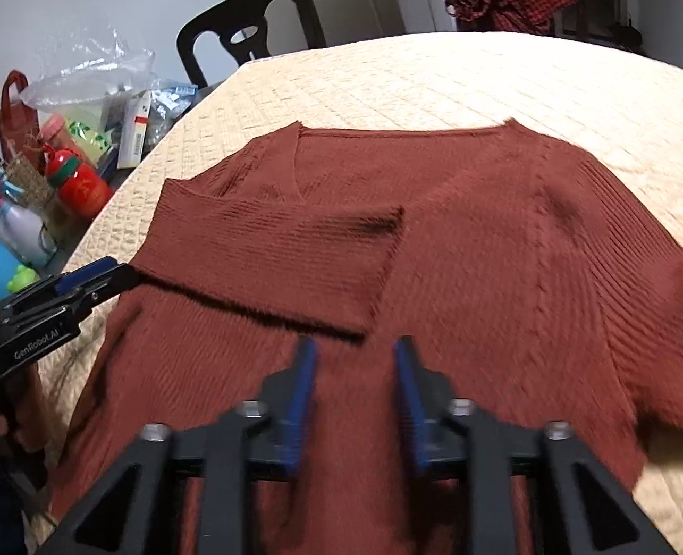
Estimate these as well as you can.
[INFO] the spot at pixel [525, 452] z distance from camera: 6.2 centimetres
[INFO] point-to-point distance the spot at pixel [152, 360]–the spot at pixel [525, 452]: 20.5 centimetres
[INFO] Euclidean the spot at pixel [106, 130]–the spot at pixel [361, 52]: 50.9 centimetres
